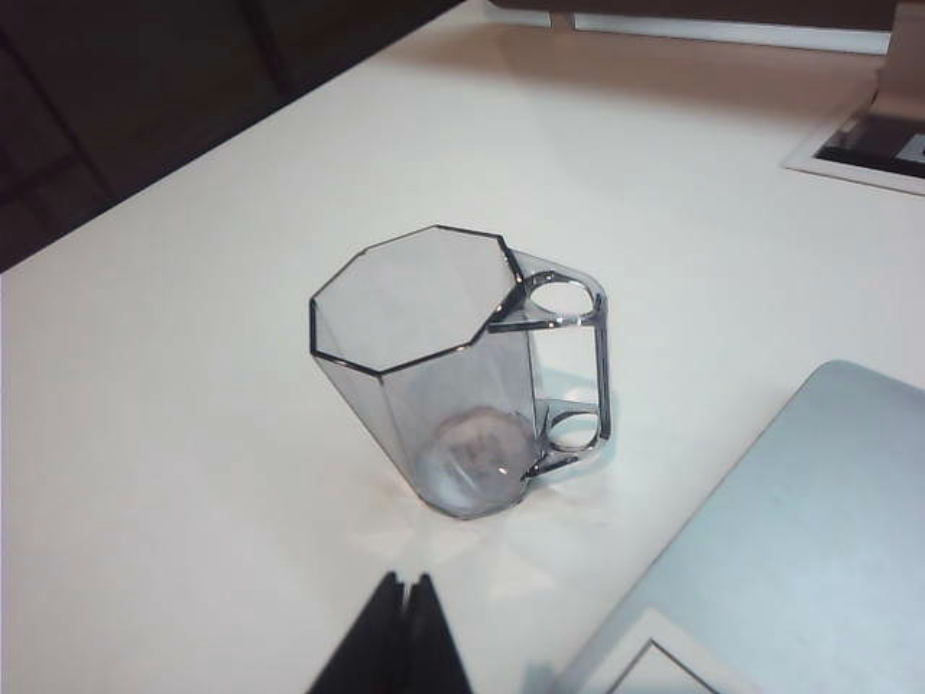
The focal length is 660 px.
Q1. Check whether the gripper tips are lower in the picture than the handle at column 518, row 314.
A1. Yes.

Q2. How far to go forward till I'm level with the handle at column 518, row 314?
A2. Around 5.1 inches.

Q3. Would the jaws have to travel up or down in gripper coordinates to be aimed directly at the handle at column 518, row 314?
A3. Down.

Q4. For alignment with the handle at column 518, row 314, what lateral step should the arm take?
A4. 0.9 inches to the right.

